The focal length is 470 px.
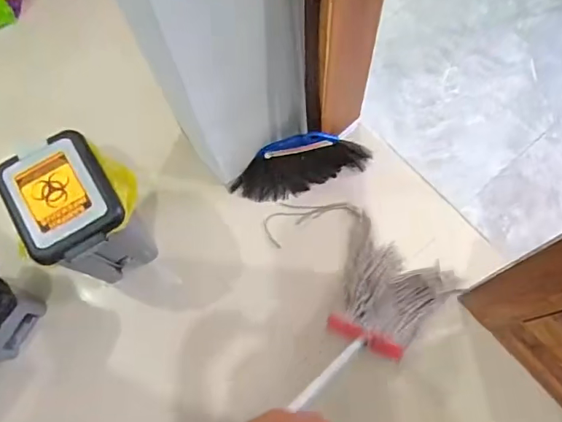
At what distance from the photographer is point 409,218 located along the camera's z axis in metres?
1.28

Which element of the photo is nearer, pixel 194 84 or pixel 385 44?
pixel 194 84

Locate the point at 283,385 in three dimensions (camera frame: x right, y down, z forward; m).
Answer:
(0.008, 0.430, 1.173)

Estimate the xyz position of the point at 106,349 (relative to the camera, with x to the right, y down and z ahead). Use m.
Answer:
(-0.451, 0.358, 1.249)

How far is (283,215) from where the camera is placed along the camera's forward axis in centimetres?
126.8

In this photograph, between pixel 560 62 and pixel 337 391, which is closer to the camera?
pixel 337 391

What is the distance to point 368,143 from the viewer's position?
1.28 metres

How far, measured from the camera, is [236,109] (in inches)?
44.38

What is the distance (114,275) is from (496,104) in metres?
1.13

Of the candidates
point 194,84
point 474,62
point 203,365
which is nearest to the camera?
point 194,84

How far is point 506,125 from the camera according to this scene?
130.9 cm

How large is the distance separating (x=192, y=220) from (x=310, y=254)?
1.095ft

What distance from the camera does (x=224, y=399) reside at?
117.9 centimetres

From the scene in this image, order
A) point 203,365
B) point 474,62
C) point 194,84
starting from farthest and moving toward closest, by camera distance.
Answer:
point 474,62, point 203,365, point 194,84

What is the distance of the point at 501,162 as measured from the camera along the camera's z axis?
1.30 m

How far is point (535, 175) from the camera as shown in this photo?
1.27m

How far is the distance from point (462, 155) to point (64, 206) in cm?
102.5

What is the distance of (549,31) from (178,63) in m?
1.09

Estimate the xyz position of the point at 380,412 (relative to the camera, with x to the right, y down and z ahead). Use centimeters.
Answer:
(23.1, 46.6, 108.8)

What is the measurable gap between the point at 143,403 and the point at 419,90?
1.16 metres

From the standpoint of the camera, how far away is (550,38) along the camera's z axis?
1.37m

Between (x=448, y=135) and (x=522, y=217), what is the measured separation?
0.30 m

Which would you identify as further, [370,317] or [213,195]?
[213,195]
